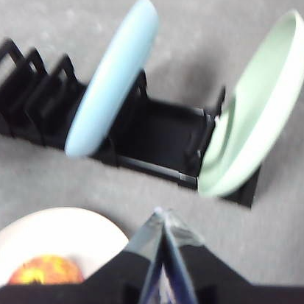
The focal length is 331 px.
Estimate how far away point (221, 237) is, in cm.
37.7
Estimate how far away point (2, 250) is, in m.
0.381
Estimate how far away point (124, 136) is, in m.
0.437
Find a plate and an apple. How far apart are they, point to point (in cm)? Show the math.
Plate: pixel (34, 237), depth ≈ 39.2 cm
Apple: pixel (45, 270), depth ≈ 31.1 cm
Offset across the image ≈ 4.4 cm
Depth offset = 39.2 - 31.1 = 8.1 cm
Straight-line distance = √(offset across the image² + depth offset²) = √(4.4² + 8.1²) = 9.2 cm
